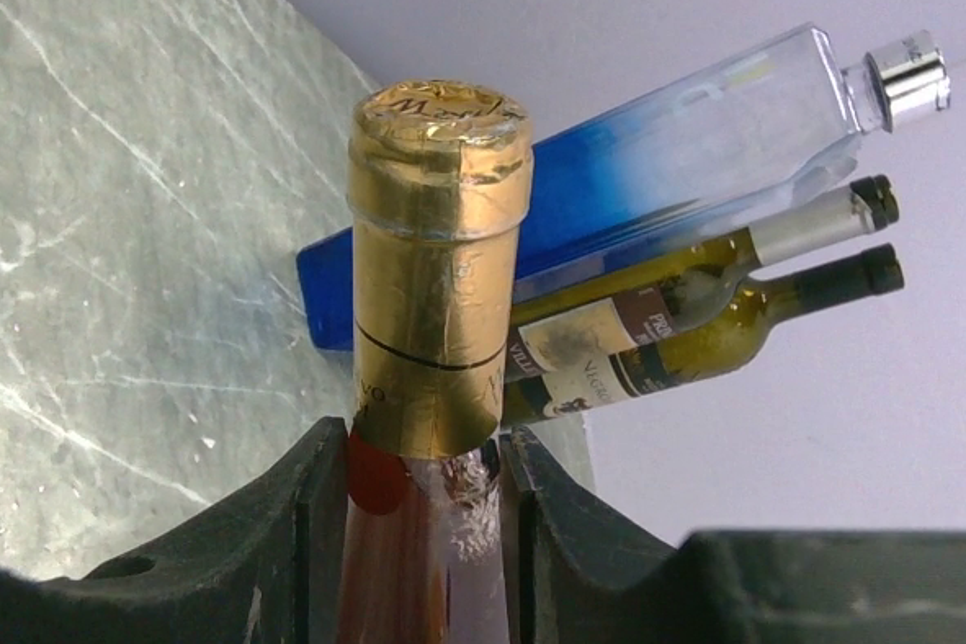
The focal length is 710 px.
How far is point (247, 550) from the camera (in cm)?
8.0
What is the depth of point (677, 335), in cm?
44.8
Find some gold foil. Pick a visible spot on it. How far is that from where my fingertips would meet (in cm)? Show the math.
Where the fingertips would meet: pixel (429, 442), depth ≈ 14.9 cm
Gold foil: pixel (442, 131), depth ≈ 10.1 cm
Ahead = object depth - fingertip depth = 10.1 - 14.9 = -4.8 cm
Right of the fingertips ≈ 0.4 cm
Down from the fingertips ≈ -5.0 cm
Straight-line distance = √(ahead² + right² + down²) = √((-4.8)² + 0.4² + (-5.0)²) = 6.9 cm
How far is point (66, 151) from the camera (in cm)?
28.9
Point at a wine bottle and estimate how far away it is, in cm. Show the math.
Position in the image: (731, 144)
Edges: (684, 76), (747, 222)
Size in pixels = √((747 - 684)² + (222 - 76)²) = 159 px
Physical size ≈ 6.9 cm
Depth = focal length · physical size / size in pixels = 710 · 6.9 / 159 = 30.8 cm
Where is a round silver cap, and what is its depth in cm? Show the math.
Position in the image: (909, 62)
Edges: (894, 42), (923, 115)
Size in pixels = √((923 - 894)² + (115 - 42)²) = 79 px
Physical size ≈ 3.1 cm
Depth = focal length · physical size / size in pixels = 710 · 3.1 / 79 = 27.9 cm
